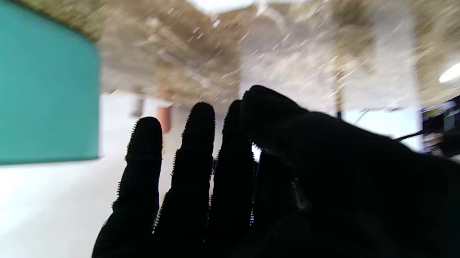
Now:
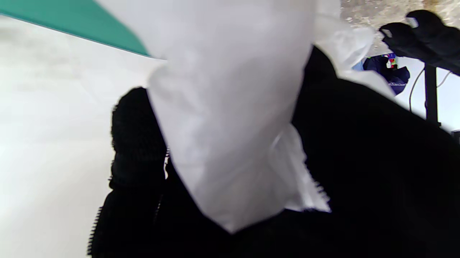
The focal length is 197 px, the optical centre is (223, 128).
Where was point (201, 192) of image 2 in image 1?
out of view
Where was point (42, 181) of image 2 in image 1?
out of view
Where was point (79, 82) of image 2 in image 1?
out of view
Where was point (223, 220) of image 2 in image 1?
out of view
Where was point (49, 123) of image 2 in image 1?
out of view
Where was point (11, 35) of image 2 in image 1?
out of view
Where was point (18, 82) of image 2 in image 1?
out of view
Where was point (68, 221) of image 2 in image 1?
out of view
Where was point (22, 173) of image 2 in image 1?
out of view
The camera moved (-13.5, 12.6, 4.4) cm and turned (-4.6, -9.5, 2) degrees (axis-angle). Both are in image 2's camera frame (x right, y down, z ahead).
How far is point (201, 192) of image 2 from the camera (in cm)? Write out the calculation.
Same point in image 1: out of view, so can't triangulate
Estimated depth ~ 8.0 cm
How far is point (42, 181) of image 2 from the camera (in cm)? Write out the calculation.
Same point in image 1: out of view, so can't triangulate
Estimated depth ~ 33.7 cm
